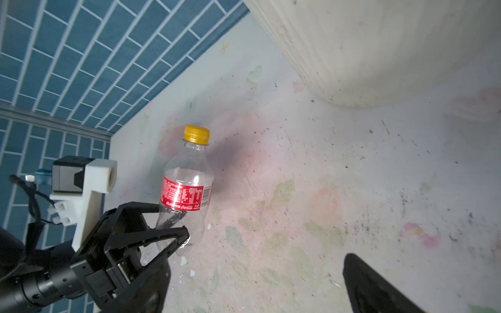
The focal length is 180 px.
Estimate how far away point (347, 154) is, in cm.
23.0
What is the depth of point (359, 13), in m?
0.10
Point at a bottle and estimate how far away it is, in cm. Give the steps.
Position in the image: (188, 175)
Edge pixels: (162, 186), (210, 194)
Apparent size = √((210 - 162)² + (194 - 186)²) = 49 px
True size ≈ 6.0 cm
Depth = focal length × true size / apparent size = 180 × 6.0 / 49 = 22.0 cm
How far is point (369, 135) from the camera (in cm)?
22.0
